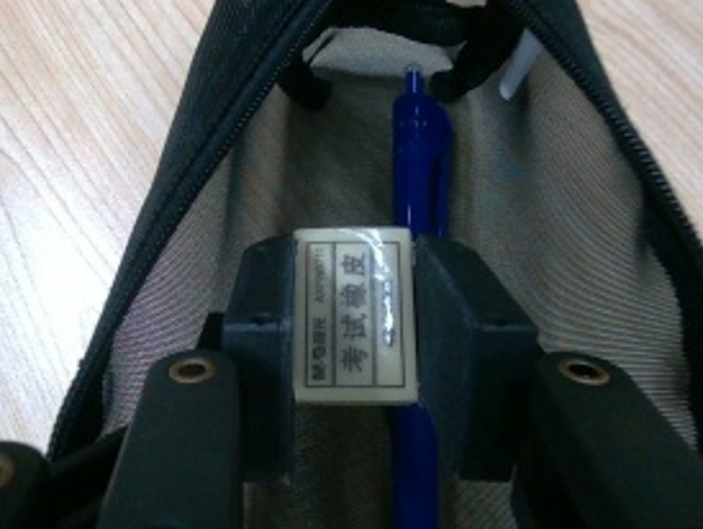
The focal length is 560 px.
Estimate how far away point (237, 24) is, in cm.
10.1
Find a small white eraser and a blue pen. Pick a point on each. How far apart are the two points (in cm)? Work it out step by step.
Small white eraser: pixel (355, 355), depth ≈ 9.5 cm
Blue pen: pixel (422, 124), depth ≈ 15.7 cm
Offset in the image plane ≈ 6.0 cm
Depth offset = 15.7 - 9.5 = 6.2 cm
Straight-line distance = √(offset in the image plane² + depth offset²) = √(6.0² + 6.2²) = 8.6 cm
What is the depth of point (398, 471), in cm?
13.9
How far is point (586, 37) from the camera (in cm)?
9.7
